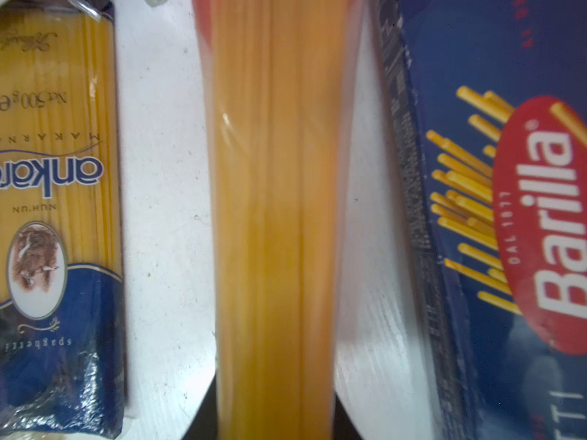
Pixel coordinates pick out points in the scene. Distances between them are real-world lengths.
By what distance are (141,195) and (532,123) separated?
0.200 meters

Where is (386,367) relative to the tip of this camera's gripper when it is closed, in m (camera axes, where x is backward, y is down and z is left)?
(-0.048, 0.025, -0.062)

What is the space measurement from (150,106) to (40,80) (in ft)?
0.223

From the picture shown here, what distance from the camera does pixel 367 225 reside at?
0.469 ft

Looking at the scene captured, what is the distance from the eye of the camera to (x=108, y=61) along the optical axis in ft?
0.513

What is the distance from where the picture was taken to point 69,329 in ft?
0.448

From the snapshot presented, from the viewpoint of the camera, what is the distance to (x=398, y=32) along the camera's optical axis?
0.112m

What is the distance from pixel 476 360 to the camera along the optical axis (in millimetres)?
105

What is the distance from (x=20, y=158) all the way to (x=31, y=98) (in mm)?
37

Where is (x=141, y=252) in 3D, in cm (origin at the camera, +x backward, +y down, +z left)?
(-15.8, 2.1, 10.5)

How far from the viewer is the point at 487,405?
0.104 m

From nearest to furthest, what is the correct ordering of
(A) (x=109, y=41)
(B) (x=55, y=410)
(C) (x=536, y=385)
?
1. (C) (x=536, y=385)
2. (B) (x=55, y=410)
3. (A) (x=109, y=41)

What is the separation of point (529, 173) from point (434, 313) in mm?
60

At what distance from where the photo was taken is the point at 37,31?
140 millimetres

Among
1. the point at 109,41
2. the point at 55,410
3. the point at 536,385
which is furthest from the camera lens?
the point at 109,41

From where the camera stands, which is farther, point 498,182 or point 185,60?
point 185,60

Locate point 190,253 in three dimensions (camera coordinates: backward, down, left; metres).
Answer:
(-0.154, 0.021, 0.068)

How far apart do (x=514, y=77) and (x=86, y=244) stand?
0.224m

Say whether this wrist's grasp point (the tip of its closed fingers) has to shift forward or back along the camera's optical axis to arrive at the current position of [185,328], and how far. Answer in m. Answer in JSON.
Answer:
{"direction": "forward", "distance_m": 0.061}

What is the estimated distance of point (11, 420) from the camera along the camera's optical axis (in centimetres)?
13.3

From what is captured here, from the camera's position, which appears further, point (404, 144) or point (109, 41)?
point (109, 41)

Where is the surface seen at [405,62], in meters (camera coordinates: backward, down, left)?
(-0.111, -0.063, -0.046)

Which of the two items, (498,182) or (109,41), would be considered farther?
(109,41)

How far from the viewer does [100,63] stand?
0.153m

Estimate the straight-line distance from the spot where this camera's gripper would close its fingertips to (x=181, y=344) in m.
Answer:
0.090

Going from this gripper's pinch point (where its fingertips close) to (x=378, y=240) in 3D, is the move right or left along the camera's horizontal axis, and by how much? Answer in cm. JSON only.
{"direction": "right", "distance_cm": 5.8}
